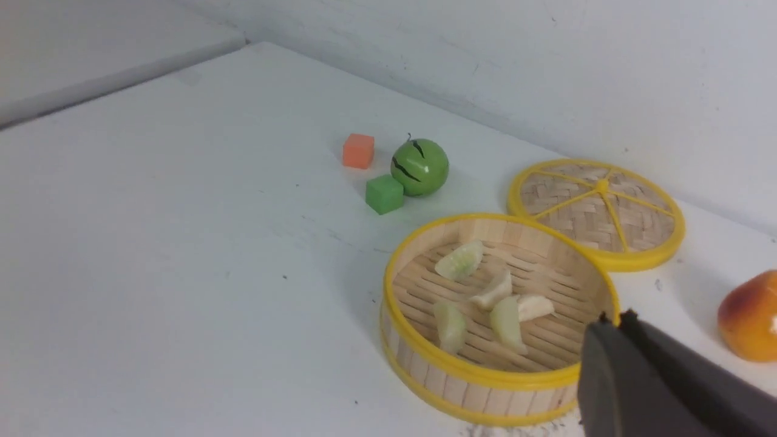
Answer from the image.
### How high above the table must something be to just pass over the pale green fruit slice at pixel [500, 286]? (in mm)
52 millimetres

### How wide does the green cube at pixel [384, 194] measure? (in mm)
51 millimetres

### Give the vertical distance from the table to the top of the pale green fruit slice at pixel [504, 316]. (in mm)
58 millimetres

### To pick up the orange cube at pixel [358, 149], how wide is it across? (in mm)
42 millimetres

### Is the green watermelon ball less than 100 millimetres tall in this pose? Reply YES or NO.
YES

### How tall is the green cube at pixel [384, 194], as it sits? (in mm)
34 millimetres

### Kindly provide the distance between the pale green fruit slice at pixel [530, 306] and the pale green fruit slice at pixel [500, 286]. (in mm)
35 millimetres

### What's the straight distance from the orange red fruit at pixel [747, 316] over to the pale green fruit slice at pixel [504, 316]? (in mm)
232 millimetres

